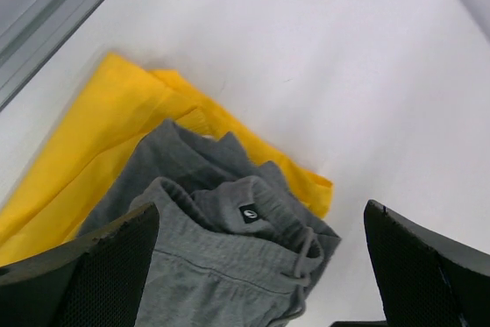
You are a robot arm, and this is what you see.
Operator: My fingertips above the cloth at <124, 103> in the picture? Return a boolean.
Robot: false
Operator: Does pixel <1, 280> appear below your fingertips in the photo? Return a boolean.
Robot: true
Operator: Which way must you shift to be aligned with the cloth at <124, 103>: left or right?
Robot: left
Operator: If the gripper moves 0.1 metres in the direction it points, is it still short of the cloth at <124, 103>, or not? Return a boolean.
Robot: true
